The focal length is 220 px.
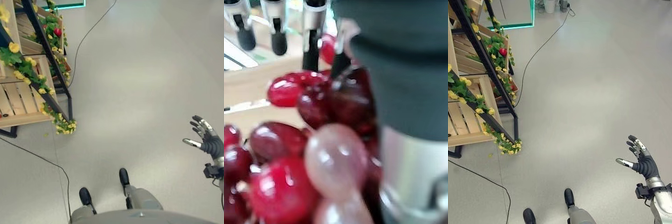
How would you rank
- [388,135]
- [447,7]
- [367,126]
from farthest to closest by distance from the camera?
[367,126], [388,135], [447,7]

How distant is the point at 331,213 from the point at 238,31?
13.5 centimetres

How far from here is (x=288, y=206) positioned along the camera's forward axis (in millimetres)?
93

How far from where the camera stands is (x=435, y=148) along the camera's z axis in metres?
0.072

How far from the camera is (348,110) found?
117mm

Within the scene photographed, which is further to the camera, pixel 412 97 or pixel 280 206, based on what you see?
pixel 280 206

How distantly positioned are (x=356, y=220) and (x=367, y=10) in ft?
0.243

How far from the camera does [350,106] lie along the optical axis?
116 millimetres

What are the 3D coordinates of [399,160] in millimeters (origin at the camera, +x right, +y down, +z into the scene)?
(21, 17, 78)

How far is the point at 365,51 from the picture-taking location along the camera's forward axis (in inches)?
2.55

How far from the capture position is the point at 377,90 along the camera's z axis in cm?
7.2

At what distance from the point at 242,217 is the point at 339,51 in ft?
0.390

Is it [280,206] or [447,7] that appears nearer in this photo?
[447,7]

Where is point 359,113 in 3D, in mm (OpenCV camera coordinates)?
(12, 0, 116)

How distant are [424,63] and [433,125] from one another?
0.065ft

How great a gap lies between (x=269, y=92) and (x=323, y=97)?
5.2 centimetres

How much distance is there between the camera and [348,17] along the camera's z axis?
64 millimetres

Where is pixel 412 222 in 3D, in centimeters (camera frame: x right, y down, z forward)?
(2.7, 4.0, 8.4)

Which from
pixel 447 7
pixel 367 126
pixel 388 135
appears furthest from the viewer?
pixel 367 126

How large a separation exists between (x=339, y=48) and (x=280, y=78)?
4.8cm

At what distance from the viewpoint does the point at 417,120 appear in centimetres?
6.8

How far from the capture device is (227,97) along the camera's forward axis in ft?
1.077
